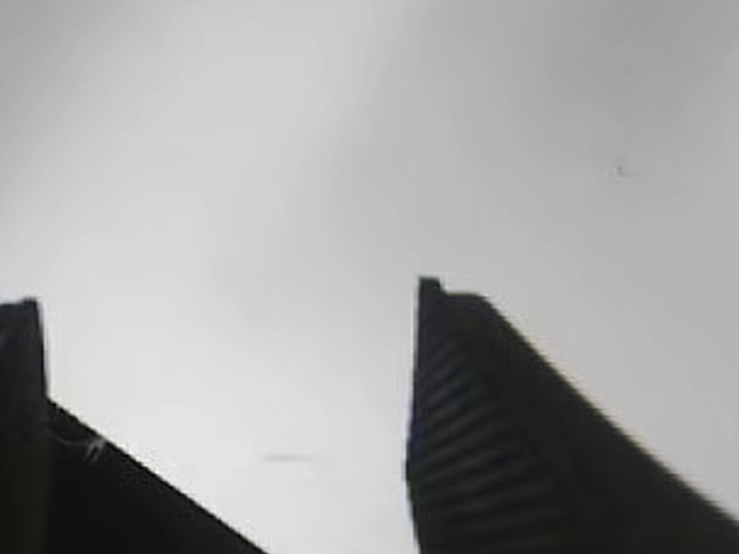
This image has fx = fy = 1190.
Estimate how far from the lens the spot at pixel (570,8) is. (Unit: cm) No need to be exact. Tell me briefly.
The spot at pixel (570,8) sits 34 cm from the camera.

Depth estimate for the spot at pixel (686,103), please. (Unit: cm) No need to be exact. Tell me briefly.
The estimated depth of the spot at pixel (686,103) from the camera is 34 cm.

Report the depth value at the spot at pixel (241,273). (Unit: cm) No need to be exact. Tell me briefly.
From the viewpoint of this photo, the spot at pixel (241,273) is 34 cm away.

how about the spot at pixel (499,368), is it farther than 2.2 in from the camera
yep

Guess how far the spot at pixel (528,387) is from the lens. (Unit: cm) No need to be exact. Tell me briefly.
Seen from the camera, the spot at pixel (528,387) lies at a depth of 10 cm.

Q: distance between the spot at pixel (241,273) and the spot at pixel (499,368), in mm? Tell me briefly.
The distance from the spot at pixel (241,273) to the spot at pixel (499,368) is 244 mm.

